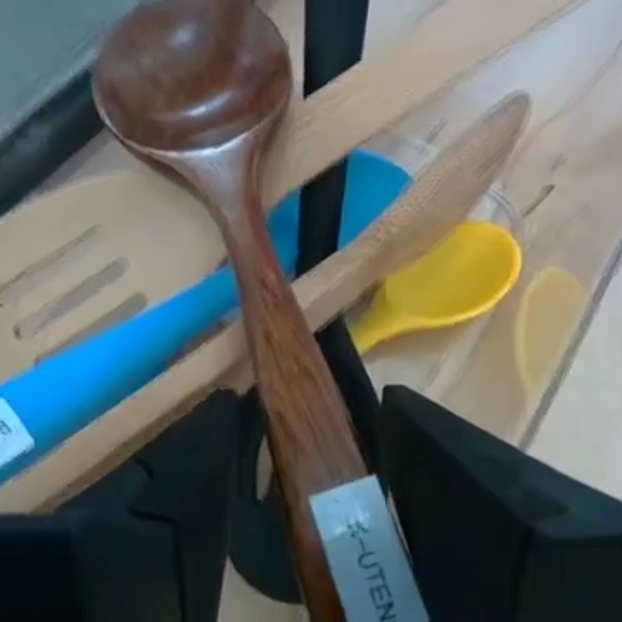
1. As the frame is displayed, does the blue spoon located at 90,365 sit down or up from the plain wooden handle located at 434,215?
down
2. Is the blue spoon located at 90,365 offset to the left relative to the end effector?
yes
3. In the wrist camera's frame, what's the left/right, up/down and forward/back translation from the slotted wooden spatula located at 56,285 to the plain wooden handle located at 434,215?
right 11.6 centimetres, up 2.1 centimetres and back 0.3 centimetres
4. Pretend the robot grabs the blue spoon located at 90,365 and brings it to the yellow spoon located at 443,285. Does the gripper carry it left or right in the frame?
right
